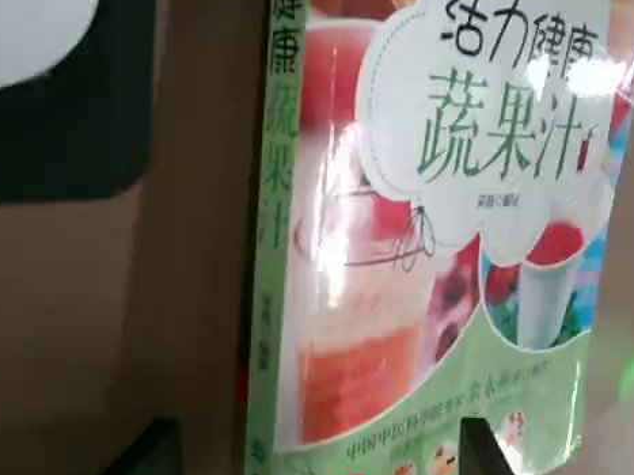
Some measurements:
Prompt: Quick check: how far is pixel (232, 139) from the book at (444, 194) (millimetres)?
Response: around 64 mm

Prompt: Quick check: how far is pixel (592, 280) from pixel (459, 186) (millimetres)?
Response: around 113 mm

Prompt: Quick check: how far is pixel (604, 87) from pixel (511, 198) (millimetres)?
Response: around 64 mm

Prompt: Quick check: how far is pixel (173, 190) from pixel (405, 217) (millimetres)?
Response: around 62 mm

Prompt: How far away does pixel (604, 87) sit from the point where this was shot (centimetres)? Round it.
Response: around 19 cm

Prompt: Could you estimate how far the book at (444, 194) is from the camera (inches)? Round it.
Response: around 6 in

